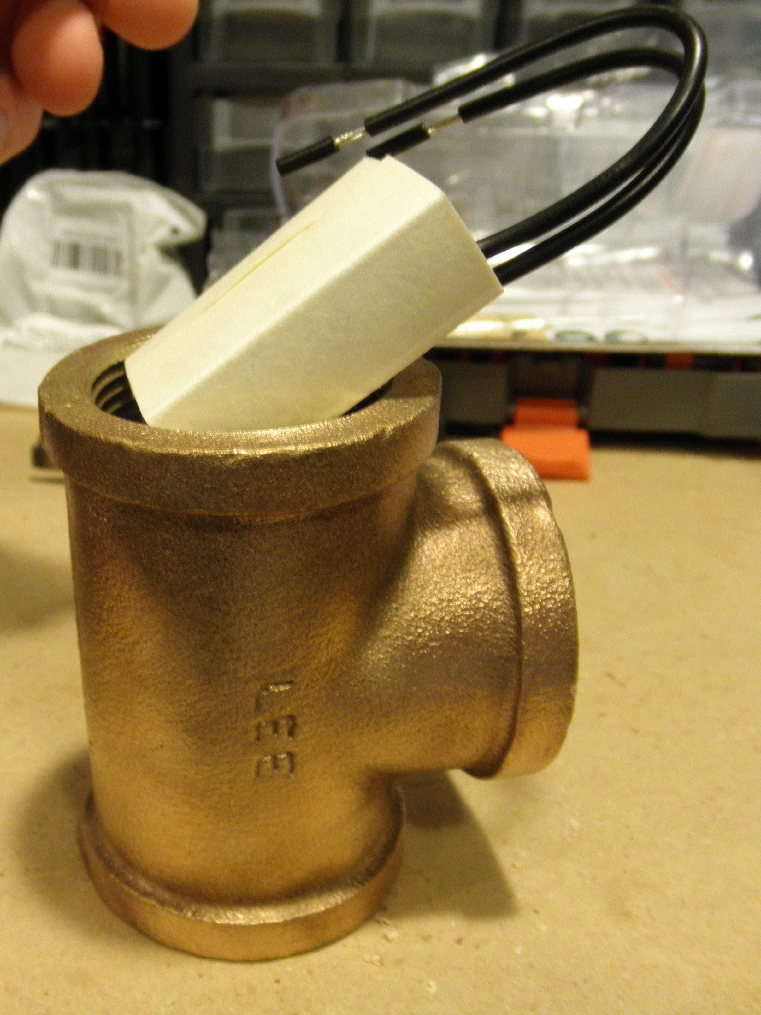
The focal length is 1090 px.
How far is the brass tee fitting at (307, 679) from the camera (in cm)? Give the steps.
Edges: (155, 329), (159, 942)
True size ≈ 9.4 cm
Size in the image = sqrt((159 - 155)^2 + (942 - 329)^2) = 613 px
Depth = focal length * true size / size in the image = 1090 * 9.4 / 613 = 16.7 cm
